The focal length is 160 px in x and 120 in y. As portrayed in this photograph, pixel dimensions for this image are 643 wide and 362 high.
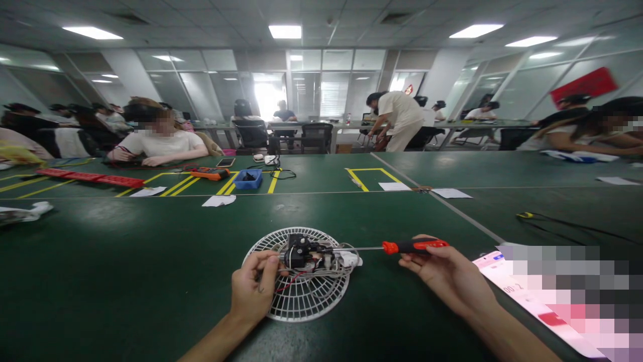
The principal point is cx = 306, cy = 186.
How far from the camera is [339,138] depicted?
5.407 m

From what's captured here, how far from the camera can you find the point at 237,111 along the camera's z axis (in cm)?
217.7

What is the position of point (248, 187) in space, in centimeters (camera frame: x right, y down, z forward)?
(-23.6, 0.3, 64.3)

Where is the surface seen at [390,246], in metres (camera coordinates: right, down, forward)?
(0.138, 0.130, 0.260)

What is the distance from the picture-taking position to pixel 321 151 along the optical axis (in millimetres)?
1192

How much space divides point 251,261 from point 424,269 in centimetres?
29.5

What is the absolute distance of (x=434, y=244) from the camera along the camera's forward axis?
256 mm

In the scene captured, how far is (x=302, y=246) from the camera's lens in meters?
0.257

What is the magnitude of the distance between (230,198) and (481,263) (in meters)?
0.701

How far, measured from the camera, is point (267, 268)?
0.250 meters

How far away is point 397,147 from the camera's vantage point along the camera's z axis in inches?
81.02

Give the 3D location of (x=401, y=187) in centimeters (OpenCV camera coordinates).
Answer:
(39.0, 0.1, 65.2)

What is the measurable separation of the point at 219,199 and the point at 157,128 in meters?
0.893

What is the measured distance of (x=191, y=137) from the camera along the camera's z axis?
3.839ft

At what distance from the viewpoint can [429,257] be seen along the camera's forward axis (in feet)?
0.915
